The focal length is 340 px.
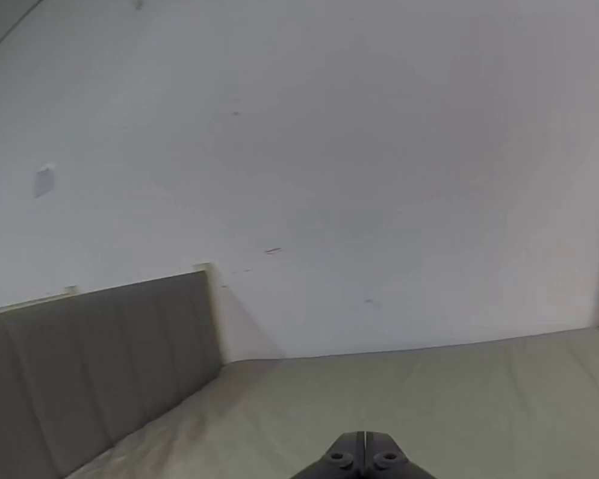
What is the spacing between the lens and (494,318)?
101.4cm

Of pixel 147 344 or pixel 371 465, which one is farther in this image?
pixel 147 344

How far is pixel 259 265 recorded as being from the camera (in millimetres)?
1263

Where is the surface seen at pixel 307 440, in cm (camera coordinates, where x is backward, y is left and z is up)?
(-59.6, -0.4, -39.3)

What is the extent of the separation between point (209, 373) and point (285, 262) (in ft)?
1.578

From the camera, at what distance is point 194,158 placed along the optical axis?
135.0 cm

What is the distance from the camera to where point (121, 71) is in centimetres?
149.9

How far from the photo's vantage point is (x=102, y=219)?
1.503 metres

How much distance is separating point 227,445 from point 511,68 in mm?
1455

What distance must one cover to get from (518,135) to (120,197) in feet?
5.414

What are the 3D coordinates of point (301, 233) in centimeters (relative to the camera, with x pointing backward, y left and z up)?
(-121.8, -0.6, 2.3)

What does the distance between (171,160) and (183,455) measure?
1.138 metres

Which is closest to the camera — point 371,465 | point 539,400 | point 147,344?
point 371,465

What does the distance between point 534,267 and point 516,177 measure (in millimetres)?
321

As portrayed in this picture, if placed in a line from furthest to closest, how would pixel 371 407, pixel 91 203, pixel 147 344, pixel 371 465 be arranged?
pixel 91 203
pixel 147 344
pixel 371 407
pixel 371 465

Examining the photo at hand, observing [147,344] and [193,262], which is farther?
[193,262]

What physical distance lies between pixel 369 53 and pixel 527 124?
62.8cm

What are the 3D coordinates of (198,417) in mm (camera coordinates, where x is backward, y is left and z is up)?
(-772, 273, -439)

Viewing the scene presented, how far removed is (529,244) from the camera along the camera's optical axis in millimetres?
983

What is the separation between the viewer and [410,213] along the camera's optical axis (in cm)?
110.7

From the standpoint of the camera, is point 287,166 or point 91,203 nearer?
point 287,166

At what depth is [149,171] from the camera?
1418mm

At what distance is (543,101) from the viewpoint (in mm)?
962
